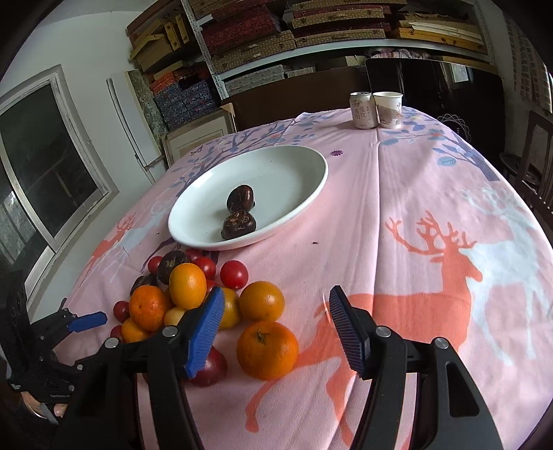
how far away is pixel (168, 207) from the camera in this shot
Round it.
Estimated at 43 cm.
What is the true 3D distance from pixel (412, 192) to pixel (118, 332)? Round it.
Estimated: 40 cm.
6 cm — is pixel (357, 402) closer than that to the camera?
No
